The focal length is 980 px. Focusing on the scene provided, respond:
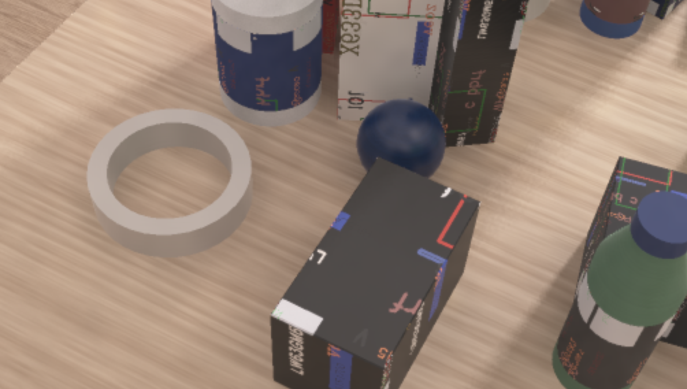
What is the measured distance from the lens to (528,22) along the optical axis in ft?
2.42

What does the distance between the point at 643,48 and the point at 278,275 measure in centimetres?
33.5

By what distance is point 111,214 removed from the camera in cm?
58.9

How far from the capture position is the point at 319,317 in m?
0.49

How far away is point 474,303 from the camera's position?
58.7cm

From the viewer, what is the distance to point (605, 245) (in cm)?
48.2

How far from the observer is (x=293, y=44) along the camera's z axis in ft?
2.01

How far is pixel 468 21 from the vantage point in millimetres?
571

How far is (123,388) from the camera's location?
1.793 feet

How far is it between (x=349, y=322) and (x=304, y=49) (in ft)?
0.67

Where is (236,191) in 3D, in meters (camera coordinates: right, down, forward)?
(-0.065, -0.002, 0.602)

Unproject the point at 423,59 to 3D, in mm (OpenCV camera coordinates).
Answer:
(51, -85, 624)

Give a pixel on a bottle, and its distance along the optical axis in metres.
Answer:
(627, 299), 0.469 metres

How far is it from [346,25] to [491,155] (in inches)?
5.36
